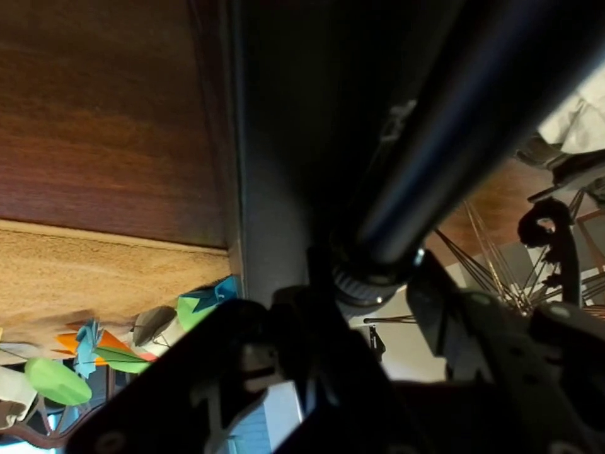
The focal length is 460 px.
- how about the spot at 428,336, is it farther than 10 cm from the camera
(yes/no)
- Yes.
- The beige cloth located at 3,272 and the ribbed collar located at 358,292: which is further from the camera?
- The beige cloth.
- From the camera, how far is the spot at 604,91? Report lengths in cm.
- 22.8 cm.
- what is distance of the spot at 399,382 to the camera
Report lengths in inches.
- 3.8 in.
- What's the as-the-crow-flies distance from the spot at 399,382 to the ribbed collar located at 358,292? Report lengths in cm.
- 5.2 cm.
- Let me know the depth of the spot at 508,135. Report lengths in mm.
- 83 mm.
